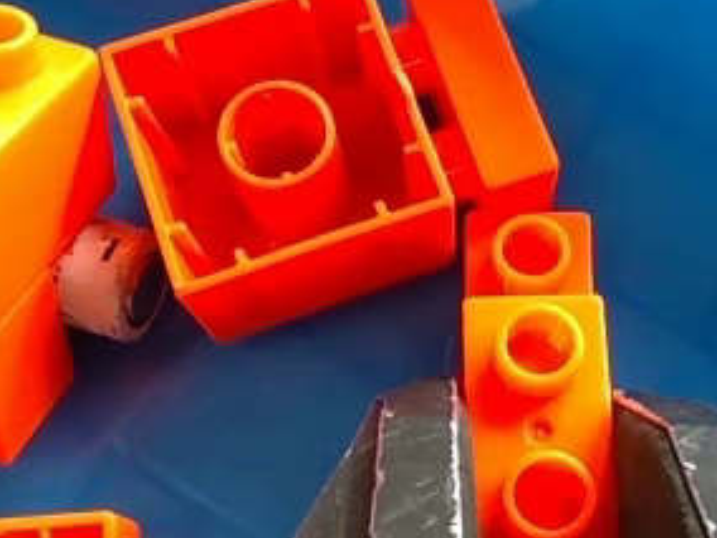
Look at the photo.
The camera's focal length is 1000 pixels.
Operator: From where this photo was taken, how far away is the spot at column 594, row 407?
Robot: 10.1 cm
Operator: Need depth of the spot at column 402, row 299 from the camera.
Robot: 14.5 cm
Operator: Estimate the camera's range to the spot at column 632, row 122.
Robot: 14.7 cm
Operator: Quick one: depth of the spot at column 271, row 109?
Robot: 12.9 cm
